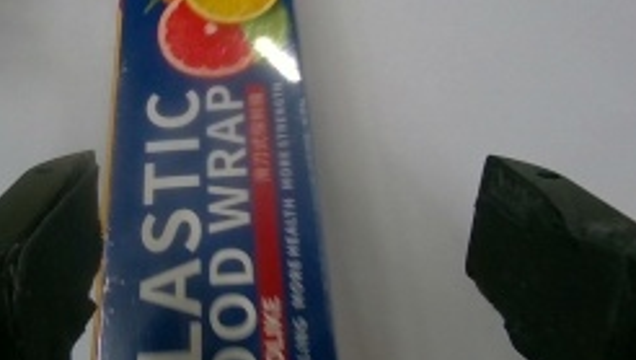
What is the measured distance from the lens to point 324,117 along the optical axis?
0.681 ft

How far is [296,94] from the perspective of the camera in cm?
14.4

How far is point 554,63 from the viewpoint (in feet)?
0.742

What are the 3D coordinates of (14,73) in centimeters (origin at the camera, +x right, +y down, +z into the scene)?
(-12.0, -4.2, 20.7)

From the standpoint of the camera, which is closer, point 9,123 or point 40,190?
point 40,190

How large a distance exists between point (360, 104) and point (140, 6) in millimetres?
90

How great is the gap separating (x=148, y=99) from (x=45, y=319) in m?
0.080

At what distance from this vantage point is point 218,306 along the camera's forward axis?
0.118 m

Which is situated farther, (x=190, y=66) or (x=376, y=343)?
(x=376, y=343)

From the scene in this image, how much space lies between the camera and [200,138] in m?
0.136

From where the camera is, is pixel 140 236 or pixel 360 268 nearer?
pixel 140 236

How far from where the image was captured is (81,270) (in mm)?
84

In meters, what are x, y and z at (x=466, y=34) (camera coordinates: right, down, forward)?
(0.057, -0.057, 0.230)

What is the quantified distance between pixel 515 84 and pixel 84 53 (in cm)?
16.6

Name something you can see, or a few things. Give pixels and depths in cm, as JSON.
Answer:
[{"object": "box", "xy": [226, 192], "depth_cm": 13.0}]

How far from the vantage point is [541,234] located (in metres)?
0.089

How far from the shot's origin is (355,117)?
8.21 inches

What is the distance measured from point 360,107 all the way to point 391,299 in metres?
0.071
